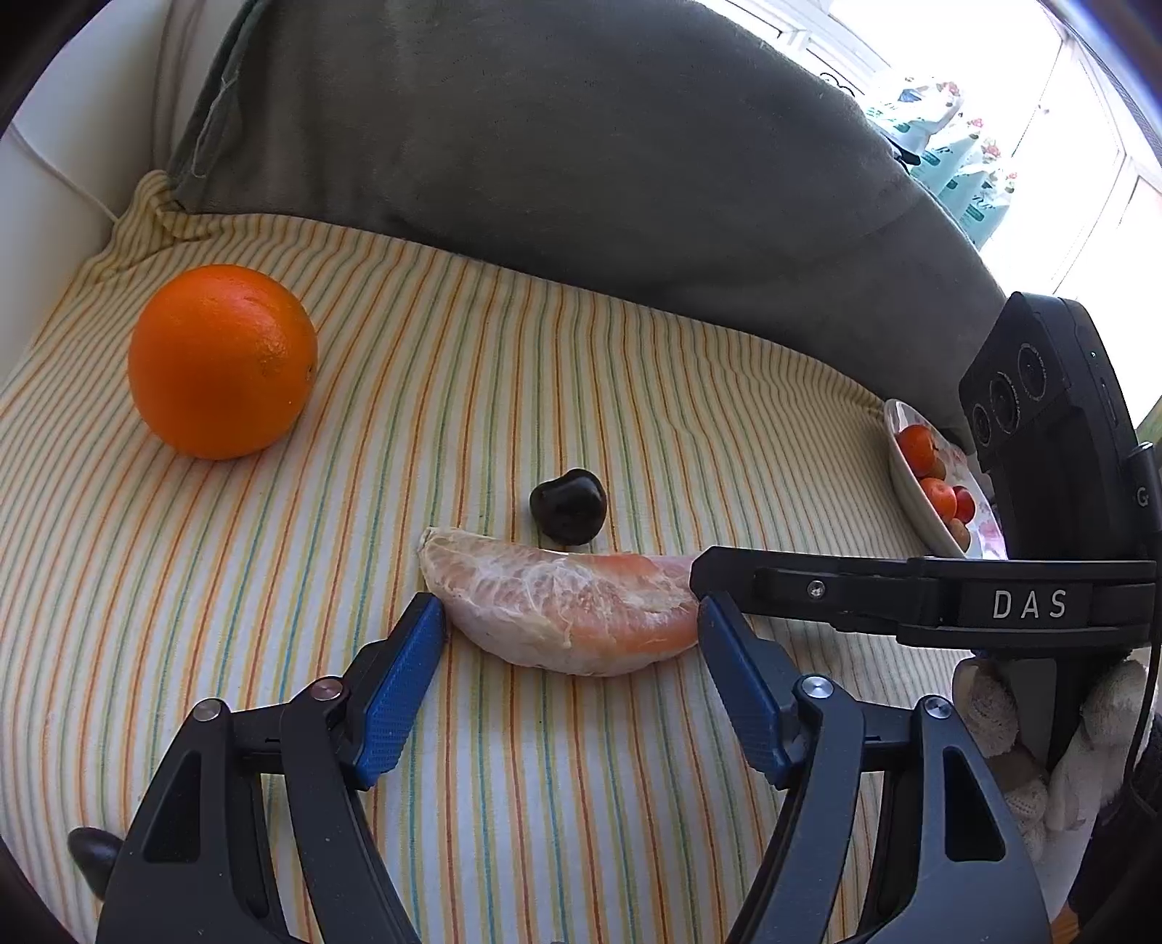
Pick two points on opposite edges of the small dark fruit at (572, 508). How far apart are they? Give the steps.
True size ~ 2.5 cm
Endpoints: (535, 526), (606, 494)
Size in the image = sqrt((606 - 535)**2 + (526 - 494)**2) = 78 px
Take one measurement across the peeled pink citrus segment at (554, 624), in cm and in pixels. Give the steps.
True size ~ 3.2 cm
Endpoints: (549, 670), (562, 553)
Size in the image = sqrt((562 - 549)**2 + (670 - 553)**2) = 118 px
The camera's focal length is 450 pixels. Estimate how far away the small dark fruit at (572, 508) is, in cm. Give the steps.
Depth = focal length * true size / size in the image = 450 * 2.5 / 78 = 14.4 cm
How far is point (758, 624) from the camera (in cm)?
15.4
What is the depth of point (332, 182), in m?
0.181
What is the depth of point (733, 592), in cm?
11.9
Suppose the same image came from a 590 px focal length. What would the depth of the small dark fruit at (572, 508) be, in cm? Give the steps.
Depth = focal length * true size / size in the image = 590 * 2.5 / 78 = 18.9 cm
